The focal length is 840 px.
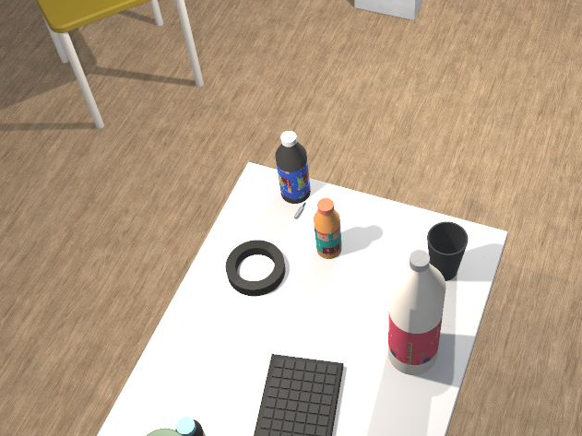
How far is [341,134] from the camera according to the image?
2.824m

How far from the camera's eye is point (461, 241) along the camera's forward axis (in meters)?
1.532

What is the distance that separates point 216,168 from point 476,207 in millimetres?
857

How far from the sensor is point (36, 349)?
7.999ft

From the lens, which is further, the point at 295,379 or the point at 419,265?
the point at 295,379

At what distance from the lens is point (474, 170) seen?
2.685m

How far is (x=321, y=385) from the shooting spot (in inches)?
57.23

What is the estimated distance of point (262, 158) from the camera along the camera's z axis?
2.791 m

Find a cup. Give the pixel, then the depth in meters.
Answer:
(446, 243), 1.566 meters

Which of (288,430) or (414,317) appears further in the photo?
(288,430)

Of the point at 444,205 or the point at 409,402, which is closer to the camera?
the point at 409,402

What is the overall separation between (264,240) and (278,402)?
35.4 centimetres

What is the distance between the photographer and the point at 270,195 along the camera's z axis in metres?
1.729

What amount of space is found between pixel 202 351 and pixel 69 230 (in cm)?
128.4

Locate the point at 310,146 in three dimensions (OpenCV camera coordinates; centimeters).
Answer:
(6.5, -24.1, 280.4)

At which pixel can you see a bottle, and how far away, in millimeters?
(415, 314), 1294 millimeters

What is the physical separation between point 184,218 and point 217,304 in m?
1.112

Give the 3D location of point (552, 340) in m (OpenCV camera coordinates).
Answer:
(0.732, 0.343, 2.312)

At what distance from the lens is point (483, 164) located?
106.19 inches
